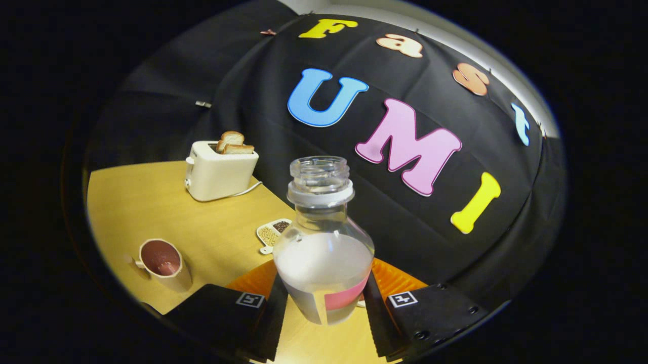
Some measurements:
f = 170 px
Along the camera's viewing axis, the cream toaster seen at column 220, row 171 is 385 mm out.
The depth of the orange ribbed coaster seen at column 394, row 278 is 92 mm.
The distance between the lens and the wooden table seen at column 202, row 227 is 317 mm.
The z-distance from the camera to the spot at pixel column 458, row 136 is 466 mm.
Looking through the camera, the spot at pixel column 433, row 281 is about 586 mm away.
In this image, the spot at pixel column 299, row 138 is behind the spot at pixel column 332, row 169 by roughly 568 mm.
